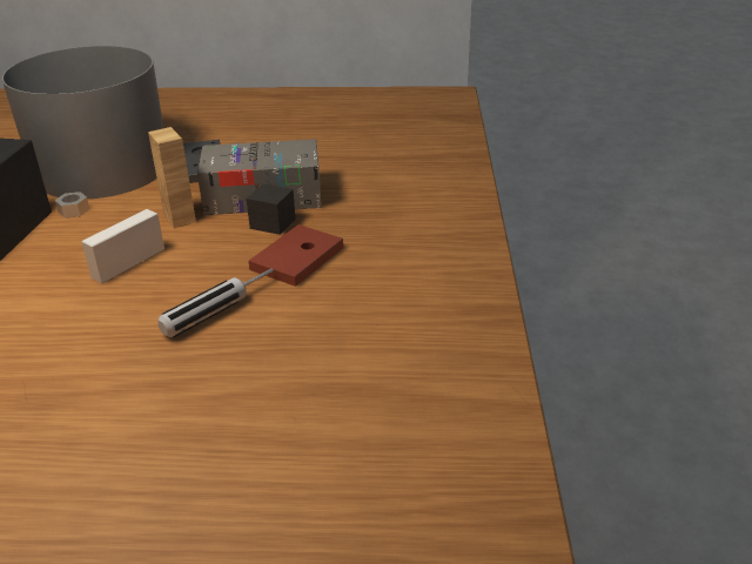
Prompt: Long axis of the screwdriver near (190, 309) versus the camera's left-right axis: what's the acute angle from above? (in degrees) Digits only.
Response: 47

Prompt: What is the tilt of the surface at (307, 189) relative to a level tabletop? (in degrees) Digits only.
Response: 90

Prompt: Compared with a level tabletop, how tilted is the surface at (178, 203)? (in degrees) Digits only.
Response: 90

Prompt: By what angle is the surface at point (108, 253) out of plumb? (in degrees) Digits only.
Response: 0

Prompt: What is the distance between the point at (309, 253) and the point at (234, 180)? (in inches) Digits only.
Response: 4.7

